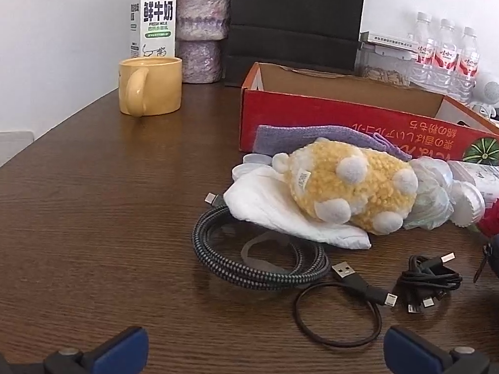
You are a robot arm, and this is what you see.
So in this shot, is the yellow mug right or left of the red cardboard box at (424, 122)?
left
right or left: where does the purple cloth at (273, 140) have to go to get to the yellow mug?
left
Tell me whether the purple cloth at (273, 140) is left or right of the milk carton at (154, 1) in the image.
right
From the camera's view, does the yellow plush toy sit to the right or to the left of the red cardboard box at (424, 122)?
left
